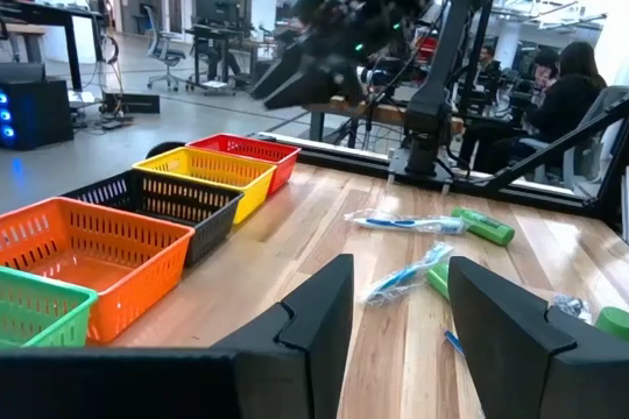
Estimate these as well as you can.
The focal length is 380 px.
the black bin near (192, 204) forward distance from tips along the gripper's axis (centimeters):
34.5
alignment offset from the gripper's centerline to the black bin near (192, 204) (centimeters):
left 23.0 / down 9.3
